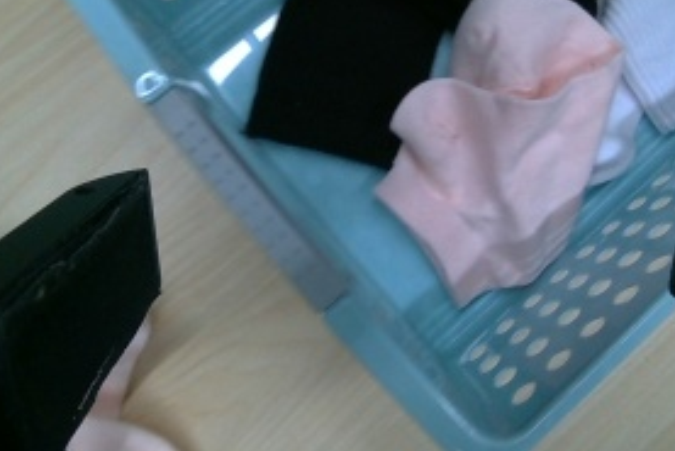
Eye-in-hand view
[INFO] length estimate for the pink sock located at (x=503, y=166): 4.5 inches
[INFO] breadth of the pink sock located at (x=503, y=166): 3.2 inches
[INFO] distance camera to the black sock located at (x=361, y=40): 9.4 inches
